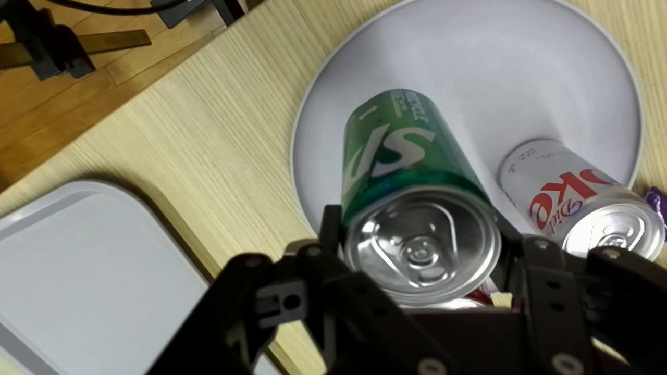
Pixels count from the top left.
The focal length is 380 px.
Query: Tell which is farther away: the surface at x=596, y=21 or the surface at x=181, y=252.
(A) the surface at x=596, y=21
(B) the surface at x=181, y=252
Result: (B) the surface at x=181, y=252
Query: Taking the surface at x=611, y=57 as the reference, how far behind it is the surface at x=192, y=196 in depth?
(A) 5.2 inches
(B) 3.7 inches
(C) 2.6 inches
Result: (B) 3.7 inches
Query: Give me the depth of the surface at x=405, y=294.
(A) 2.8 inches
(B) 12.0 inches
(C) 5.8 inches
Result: (C) 5.8 inches
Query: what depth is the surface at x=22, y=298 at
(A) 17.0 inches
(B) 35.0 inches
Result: (A) 17.0 inches
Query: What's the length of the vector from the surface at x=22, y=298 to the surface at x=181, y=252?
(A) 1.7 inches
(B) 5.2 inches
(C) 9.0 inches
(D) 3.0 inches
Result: (C) 9.0 inches
